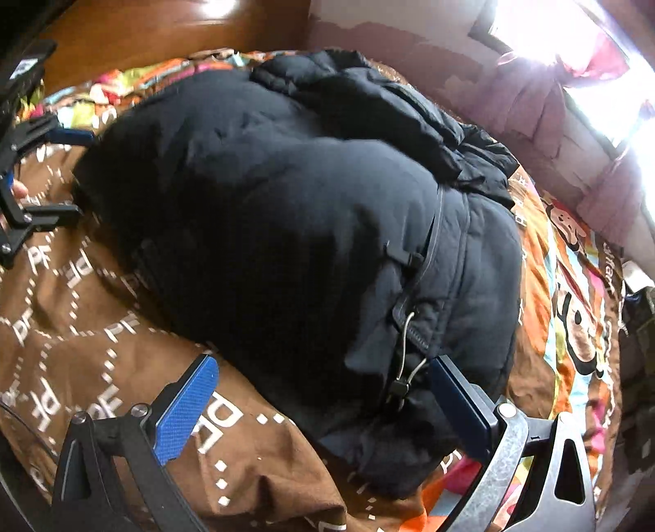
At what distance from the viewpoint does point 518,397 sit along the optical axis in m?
0.169

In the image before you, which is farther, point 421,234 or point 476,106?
point 476,106

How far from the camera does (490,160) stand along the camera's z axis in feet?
1.144

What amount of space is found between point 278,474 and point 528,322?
267 mm

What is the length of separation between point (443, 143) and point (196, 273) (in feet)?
0.932

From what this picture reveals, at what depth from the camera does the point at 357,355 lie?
142 millimetres

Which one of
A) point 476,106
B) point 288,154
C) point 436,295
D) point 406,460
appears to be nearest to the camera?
point 406,460

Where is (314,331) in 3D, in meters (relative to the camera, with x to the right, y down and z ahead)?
(-0.005, 0.027, 0.146)

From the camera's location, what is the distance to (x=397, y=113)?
231 millimetres

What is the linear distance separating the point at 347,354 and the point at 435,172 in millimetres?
223

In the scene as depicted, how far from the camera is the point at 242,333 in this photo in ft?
0.508

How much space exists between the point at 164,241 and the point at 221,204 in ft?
0.196

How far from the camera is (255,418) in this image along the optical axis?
0.382 ft

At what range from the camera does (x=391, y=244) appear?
151 millimetres

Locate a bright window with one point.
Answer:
[573, 28]

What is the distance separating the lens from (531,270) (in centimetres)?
24.1

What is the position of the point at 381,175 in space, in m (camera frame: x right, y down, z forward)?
(0.044, -0.083, 0.175)

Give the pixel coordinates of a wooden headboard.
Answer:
(163, 36)
